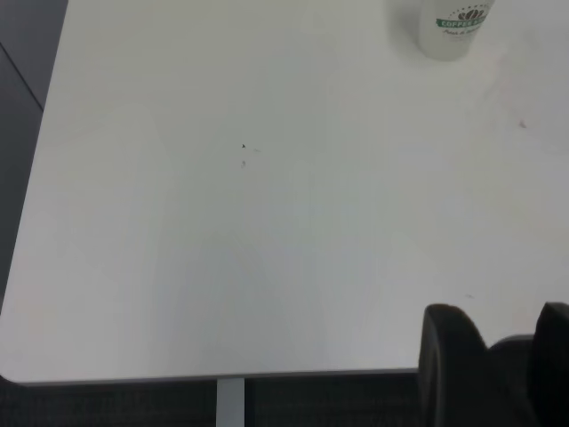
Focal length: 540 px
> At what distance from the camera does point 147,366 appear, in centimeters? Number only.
46.7
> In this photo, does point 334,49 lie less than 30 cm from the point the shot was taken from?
Nope
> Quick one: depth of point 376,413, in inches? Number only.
47.0
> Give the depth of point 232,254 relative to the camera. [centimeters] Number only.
51.2
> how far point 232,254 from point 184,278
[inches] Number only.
1.9
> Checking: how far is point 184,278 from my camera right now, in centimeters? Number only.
50.2
